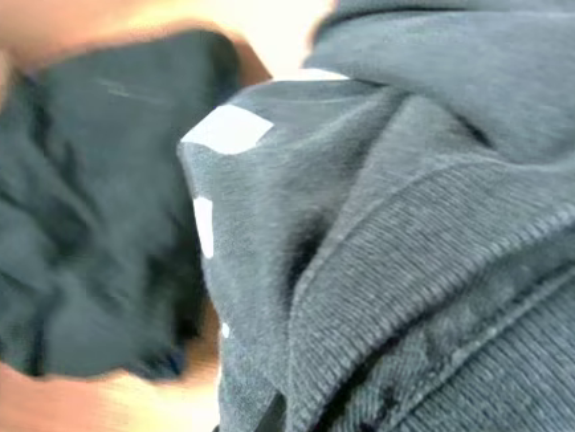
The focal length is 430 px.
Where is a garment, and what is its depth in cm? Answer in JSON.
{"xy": [62, 276], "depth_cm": 31.8}
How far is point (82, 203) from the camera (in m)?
0.337
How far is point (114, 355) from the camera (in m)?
0.290
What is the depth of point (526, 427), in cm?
6.5
